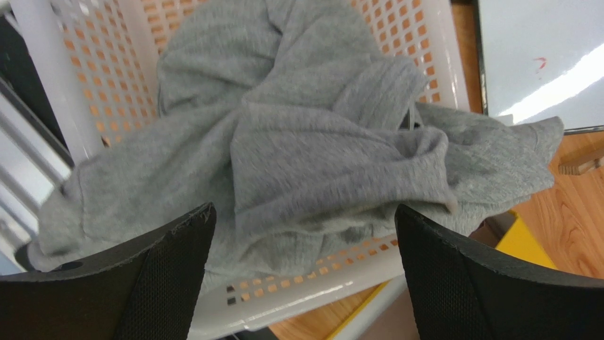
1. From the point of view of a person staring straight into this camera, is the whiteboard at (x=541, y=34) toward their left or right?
Left.
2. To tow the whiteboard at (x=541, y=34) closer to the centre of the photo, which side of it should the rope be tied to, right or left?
Left.
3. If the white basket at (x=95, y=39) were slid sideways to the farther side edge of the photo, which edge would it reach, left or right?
Right.
